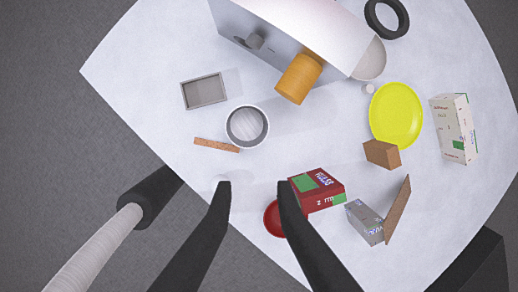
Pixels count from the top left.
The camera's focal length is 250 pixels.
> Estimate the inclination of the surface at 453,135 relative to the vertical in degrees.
0°
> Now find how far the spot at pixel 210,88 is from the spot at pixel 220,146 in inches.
4 inches
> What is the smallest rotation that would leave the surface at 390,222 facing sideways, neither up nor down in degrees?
49°
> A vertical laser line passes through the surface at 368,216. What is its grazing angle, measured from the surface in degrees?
0°
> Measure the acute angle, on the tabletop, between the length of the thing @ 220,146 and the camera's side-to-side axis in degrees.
13°
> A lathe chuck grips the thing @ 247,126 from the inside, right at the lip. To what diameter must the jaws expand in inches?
3 inches
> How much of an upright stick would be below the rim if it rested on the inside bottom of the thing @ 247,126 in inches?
3 inches
